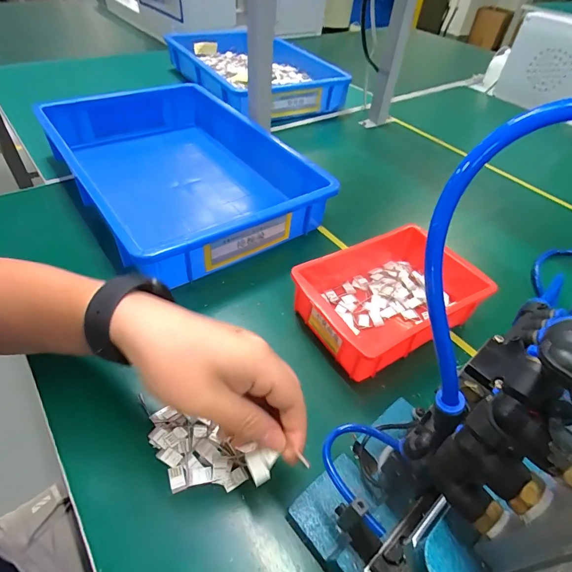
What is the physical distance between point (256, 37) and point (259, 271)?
1.341 feet

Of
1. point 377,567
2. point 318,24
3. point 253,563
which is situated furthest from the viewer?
point 318,24

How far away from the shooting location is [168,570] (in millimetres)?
264

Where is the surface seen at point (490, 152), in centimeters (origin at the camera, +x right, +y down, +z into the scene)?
(8.4, -5.5, 15.0)

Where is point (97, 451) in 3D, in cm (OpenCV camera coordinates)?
(-16.0, 14.0, 31.2)

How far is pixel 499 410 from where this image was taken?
10.6 centimetres

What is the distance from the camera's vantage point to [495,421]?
0.349ft

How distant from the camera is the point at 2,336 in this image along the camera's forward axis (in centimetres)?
30.0

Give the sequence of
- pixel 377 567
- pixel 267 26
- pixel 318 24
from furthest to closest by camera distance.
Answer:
pixel 318 24
pixel 267 26
pixel 377 567

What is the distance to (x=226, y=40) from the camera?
0.98m

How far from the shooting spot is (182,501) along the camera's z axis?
29.2cm

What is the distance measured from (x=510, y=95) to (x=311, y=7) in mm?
662

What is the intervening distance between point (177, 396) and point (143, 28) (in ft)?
4.30

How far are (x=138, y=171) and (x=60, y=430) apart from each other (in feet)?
1.43

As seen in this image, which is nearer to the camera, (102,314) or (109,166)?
(102,314)

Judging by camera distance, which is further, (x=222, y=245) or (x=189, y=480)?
(x=222, y=245)

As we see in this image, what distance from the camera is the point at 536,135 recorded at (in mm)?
1082

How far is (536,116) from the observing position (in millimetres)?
143

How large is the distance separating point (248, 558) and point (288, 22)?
1.36m

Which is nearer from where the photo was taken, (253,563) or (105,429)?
(253,563)

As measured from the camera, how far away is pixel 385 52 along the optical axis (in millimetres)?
779

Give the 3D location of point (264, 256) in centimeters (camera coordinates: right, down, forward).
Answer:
(-2.9, -4.0, 49.8)

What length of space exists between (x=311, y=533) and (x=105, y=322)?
211 millimetres
